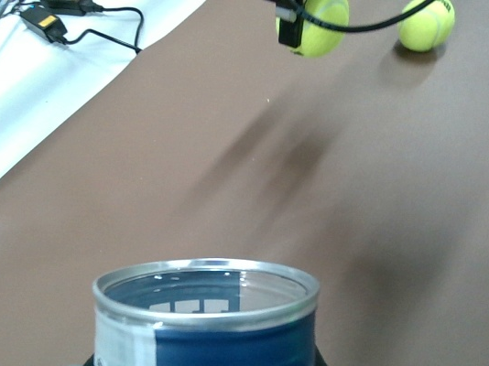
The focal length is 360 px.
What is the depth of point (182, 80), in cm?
56.2
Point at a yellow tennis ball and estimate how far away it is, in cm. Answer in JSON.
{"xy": [318, 40], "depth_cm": 30.5}
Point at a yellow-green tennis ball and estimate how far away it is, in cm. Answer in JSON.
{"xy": [426, 29], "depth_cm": 46.8}
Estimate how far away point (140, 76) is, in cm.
58.5
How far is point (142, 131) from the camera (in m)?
0.522
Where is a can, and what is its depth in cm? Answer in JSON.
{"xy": [206, 340], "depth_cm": 8.6}
